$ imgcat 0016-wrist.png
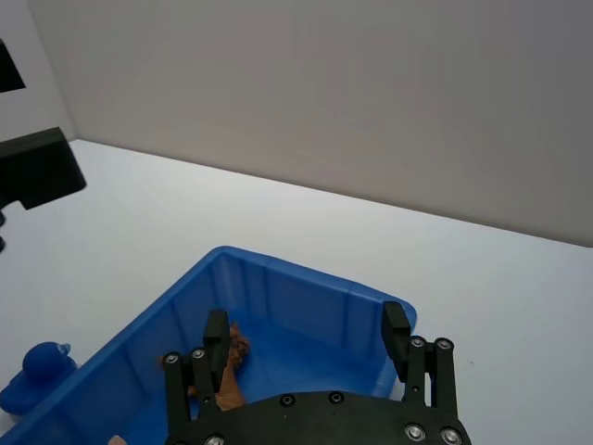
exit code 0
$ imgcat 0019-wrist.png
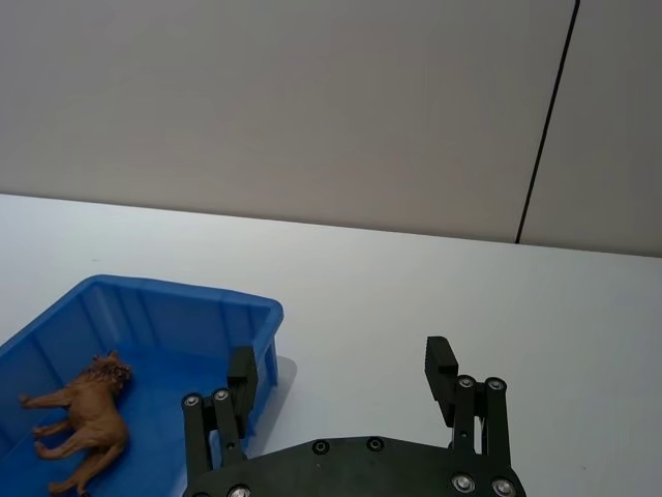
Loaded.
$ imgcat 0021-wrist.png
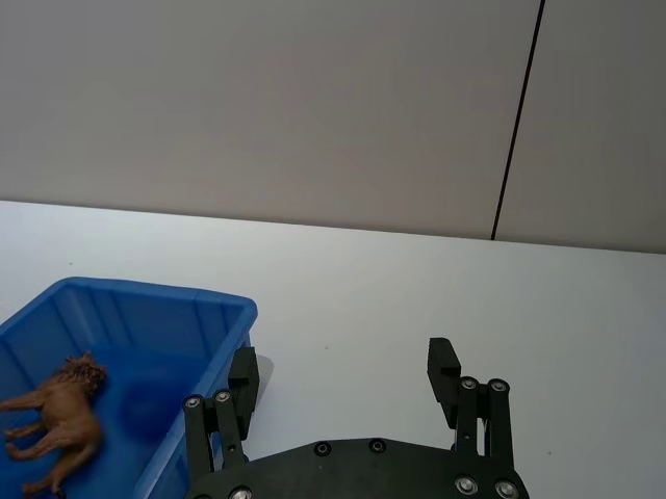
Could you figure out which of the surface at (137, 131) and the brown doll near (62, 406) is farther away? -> surface at (137, 131)
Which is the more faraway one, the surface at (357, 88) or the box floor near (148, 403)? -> surface at (357, 88)
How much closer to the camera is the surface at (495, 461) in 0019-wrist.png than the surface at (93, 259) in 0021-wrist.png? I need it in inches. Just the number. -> 15.7
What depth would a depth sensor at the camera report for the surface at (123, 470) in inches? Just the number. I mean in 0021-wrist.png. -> 11.0
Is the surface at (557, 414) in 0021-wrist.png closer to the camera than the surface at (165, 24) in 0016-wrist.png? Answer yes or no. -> yes
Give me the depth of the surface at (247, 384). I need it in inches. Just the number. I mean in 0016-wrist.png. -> 11.5
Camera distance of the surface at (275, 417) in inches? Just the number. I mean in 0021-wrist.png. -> 12.5
